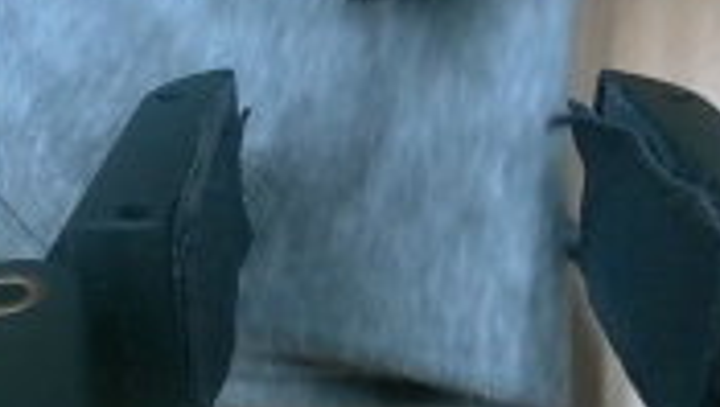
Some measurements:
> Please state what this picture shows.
The picture shows the two dark jaws of an open gripper in front of a blurred, grey-blue, fabric-like surface.
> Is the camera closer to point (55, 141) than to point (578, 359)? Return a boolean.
true
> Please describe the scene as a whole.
Two dark gripper jaws, with ragged edges on their inner pads, stand apart on the left and right of the view. Behind them is a mottled grey-blue surface that resembles fabric, with a dark, shadowed band near the bottom. A tan or light brown area is visible along the right side.
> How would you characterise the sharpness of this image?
Blurry and lacking fine detail.
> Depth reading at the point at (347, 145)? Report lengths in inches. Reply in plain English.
The depth of the point at (347, 145) is 3.9 inches.
